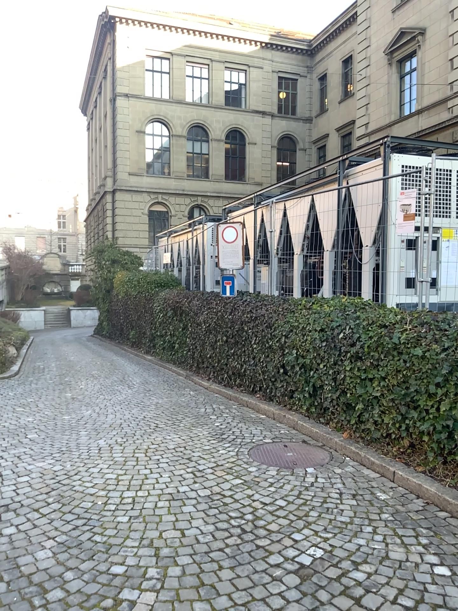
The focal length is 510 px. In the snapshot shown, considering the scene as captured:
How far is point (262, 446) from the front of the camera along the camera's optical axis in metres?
4.70

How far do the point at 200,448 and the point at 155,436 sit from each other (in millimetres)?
545

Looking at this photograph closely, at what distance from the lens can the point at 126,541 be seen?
3035 mm

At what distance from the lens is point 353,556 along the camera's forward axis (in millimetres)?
2865

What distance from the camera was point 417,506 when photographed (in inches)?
135

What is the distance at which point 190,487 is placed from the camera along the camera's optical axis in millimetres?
3809

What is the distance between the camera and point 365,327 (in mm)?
4781

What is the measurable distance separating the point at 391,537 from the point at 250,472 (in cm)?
129

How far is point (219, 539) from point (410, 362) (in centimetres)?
212

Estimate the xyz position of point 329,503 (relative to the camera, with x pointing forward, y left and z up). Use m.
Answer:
(3.50, -0.69, -1.40)

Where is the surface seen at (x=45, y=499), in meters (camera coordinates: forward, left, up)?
(3.59, 1.28, -1.40)

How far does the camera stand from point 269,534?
10.2ft

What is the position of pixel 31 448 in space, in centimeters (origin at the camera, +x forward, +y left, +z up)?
(453, 174, -133)

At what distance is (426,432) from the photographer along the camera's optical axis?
154 inches

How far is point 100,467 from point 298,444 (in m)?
1.81

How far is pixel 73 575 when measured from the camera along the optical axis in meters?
2.70
